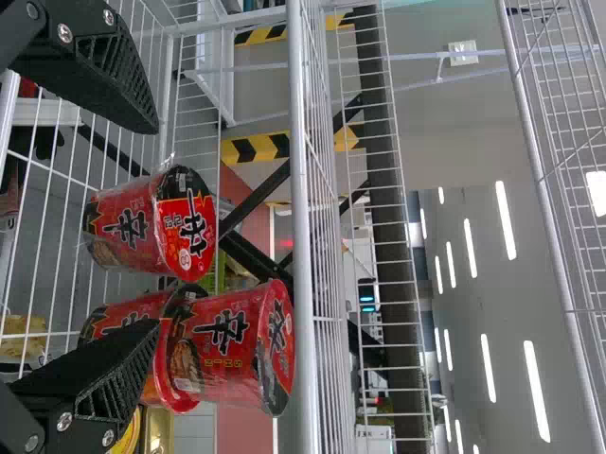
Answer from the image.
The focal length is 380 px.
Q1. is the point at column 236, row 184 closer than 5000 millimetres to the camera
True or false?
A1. True

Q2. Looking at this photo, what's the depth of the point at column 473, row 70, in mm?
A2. 1628 millimetres

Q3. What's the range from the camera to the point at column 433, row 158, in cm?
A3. 187.0 centimetres

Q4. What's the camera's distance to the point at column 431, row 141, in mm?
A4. 1704 millimetres

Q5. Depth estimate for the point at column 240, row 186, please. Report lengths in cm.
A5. 209.0 centimetres

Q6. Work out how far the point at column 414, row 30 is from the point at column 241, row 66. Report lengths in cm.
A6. 85.0 centimetres

